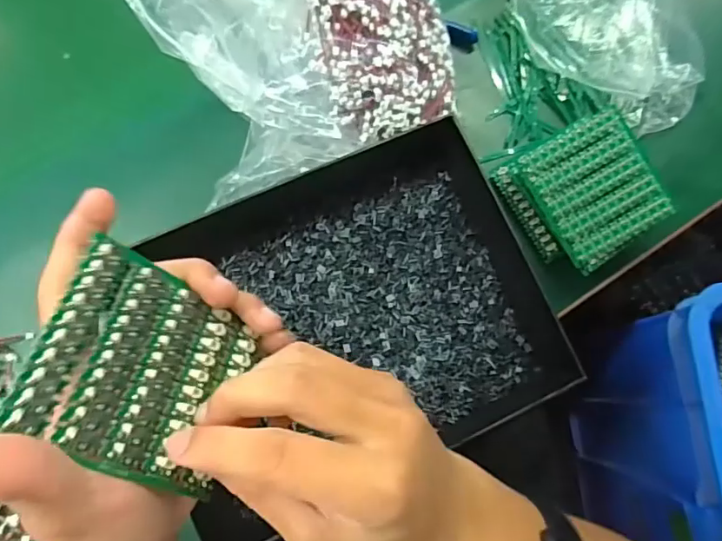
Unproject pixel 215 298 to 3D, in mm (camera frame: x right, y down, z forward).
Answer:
(-64, 13, 239)

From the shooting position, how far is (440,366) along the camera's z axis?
346mm

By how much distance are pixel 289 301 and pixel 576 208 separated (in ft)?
0.687

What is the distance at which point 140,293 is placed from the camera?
0.730 ft

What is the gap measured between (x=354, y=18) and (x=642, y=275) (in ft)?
2.029

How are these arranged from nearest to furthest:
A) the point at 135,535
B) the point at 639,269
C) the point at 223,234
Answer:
the point at 135,535
the point at 223,234
the point at 639,269

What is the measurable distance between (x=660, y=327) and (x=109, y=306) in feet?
1.569

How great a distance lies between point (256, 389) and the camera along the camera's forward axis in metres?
0.196

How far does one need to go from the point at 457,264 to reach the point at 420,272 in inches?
1.05

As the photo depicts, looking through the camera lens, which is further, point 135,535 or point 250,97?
point 250,97

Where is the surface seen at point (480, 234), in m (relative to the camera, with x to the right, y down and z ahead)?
(0.084, -0.025, 0.369)

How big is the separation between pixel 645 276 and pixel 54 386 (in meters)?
0.780

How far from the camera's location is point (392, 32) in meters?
0.354

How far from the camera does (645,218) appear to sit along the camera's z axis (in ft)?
1.193

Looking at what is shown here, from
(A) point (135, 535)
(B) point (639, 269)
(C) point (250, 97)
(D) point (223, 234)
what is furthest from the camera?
(B) point (639, 269)

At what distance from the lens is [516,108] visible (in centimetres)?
42.1

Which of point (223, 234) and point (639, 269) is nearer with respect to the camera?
point (223, 234)

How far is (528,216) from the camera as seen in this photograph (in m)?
0.393

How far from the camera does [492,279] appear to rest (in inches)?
14.31

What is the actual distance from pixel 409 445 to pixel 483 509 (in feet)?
0.264

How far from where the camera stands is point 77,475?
0.186 m

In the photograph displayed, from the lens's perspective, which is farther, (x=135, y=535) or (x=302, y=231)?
(x=302, y=231)

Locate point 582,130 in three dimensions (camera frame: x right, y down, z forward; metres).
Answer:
(0.158, -0.099, 0.375)
